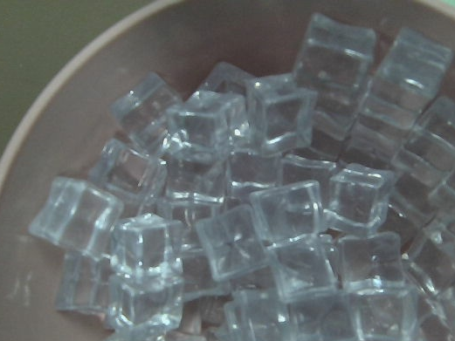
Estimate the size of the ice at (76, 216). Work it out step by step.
Actual size ~ 2.7 cm
Endpoints: (64, 248), (90, 183)
Size in the image = sqrt((90 - 64)**2 + (248 - 183)**2) = 70 px
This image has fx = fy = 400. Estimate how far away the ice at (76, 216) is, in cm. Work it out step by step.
Distance from the camera = focal length * actual size / size in the image = 400 * 2.7 / 70 = 15.4 cm
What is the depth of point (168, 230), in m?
0.161
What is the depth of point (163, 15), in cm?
13.9
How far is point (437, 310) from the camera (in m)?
0.160
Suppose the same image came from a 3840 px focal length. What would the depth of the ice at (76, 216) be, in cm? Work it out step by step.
Distance from the camera = focal length * actual size / size in the image = 3840 * 2.7 / 70 = 148.1 cm
